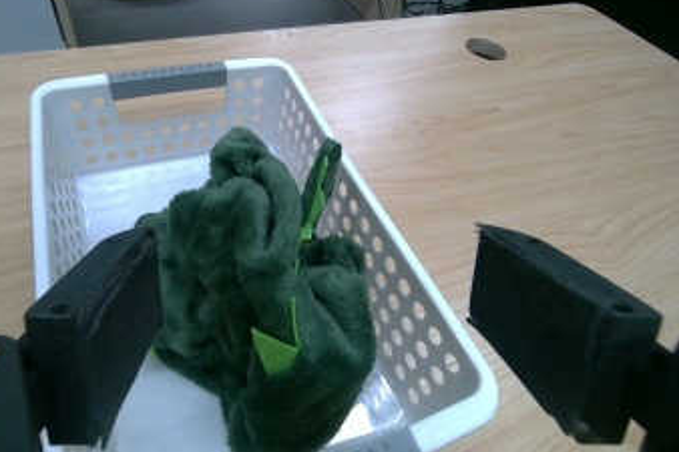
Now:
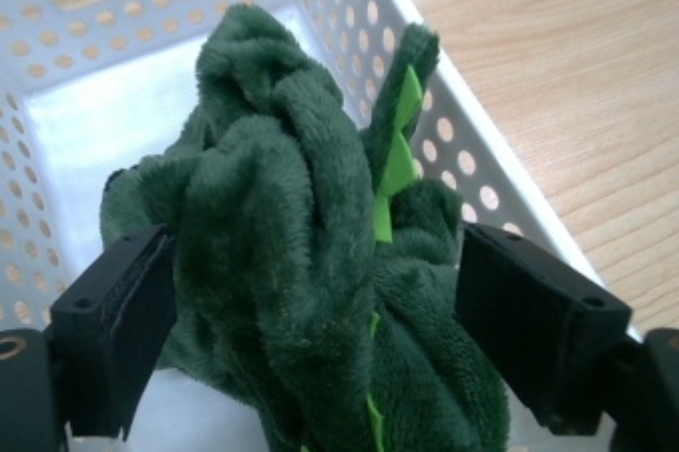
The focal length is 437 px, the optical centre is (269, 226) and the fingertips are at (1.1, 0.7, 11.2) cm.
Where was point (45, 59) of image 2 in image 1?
[101, 152]
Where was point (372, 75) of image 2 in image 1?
[307, 166]
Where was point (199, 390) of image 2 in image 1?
[175, 379]
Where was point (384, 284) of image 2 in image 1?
[310, 277]
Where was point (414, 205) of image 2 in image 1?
[334, 250]
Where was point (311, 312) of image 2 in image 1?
[264, 253]
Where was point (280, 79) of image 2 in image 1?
[257, 161]
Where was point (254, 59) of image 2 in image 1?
[244, 151]
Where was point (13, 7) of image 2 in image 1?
[94, 117]
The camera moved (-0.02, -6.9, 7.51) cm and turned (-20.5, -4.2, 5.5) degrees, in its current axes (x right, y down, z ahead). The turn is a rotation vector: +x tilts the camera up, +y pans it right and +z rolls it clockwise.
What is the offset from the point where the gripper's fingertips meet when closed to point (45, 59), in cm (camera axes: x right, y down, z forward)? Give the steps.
In image 1: (101, 152)
Lens distortion: small
With the camera's turn undone = (101, 152) rotated by (20.5, 4.2, -5.5) degrees = (103, -4)
Shift in y = -4 − 59 = -63 px
Pixels from centre = -4 − 226 = -230 px
Depth = (focal length × move down − pixels from centre × move ahead) / shift = (437 × (-6.9) − (-230) × 7.51) / (-63) = (-3015.3 − (-1727.3)) / (-63) = -1288 / (-63) = 20.4 cm
Right of the camera = (x − centre x) × depth / focal length = (45 − 269) × 20.4 / 437 = -10.5 cm
Down from the camera = (y − centre y) × depth / focal length = (59 − 226) × 20.4 / 437 = -7.8 cm
Offset = (right, down, depth) − fingertips = (-10.5, -7.8, 20.4) − (1.1, 0.7, 11.2) = (-11.6, -8.5, 9.2) cm
Would closing now pinch that exact spot? no
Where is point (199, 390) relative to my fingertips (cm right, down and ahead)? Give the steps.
In image 1: (175, 379)
Lens distortion: small
With the camera's turn undone = (175, 379) rotated by (20.5, 4.2, -5.5) degrees = (220, 222)
Shift in y = 222 − 390 = -168 px
Pixels from centre = 222 − 226 = -4 px
Depth = (focal length × move down − pixels from centre × move ahead) / shift = (437 × (-6.9) − (-4) × 7.51) / (-168) = (-3015.3 − (-30.04)) / (-168) = -2985.26 / (-168) = 17.8 cm
Right of the camera = (x − centre x) × depth / focal length = (199 − 269) × 17.8 / 437 = -2.9 cm
Down from the camera = (y − centre y) × depth / focal length = (390 − 226) × 17.8 / 437 = 6.7 cm
Offset = (right, down, depth) − fingertips = (-2.9, 6.7, 17.8) − (1.1, 0.7, 11.2) = (-4.0, 6.0, 6.6) cm
Would closing now pinch that exact spot? no
